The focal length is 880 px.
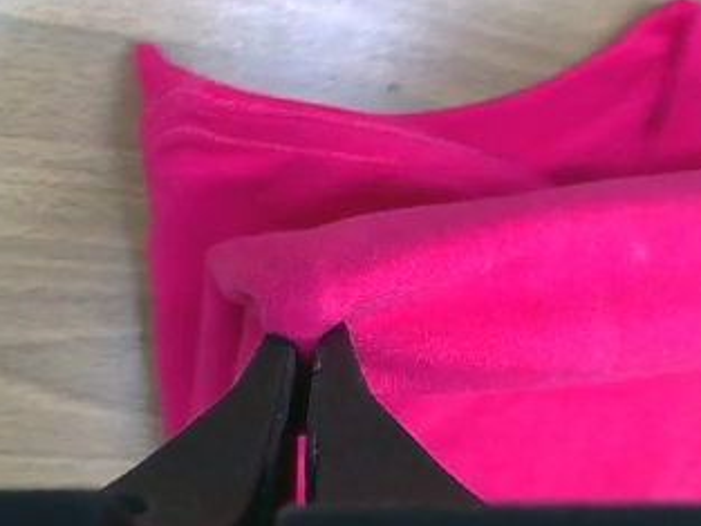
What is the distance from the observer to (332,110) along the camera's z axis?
21.3 cm

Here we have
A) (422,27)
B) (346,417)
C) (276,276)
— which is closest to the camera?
(346,417)

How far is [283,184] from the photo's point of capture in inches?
8.28

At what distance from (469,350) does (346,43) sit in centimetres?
9.6

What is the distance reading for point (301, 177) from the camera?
211 millimetres

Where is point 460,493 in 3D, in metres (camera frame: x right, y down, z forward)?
(0.010, 0.021, 0.079)

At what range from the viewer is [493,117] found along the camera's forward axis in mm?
233

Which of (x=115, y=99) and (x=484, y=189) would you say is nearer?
(x=115, y=99)

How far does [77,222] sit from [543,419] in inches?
5.47

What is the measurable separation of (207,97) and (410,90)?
5.6cm

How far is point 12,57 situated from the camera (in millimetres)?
191

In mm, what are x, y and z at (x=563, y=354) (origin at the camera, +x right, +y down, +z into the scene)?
(40, 17, 166)

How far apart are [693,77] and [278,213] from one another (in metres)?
0.126

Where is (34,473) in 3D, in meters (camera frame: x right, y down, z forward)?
(-0.078, 0.052, 0.217)

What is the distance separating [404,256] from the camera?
14.8 centimetres

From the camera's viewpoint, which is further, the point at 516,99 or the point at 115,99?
the point at 516,99

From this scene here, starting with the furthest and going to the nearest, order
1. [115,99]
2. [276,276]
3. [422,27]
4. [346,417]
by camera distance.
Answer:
1. [422,27]
2. [115,99]
3. [276,276]
4. [346,417]

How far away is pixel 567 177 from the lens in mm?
238

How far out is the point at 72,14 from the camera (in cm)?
19.4

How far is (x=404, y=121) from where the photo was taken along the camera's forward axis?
223 millimetres

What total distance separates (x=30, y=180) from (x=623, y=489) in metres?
0.191

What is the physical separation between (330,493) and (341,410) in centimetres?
2.4

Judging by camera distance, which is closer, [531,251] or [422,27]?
[531,251]
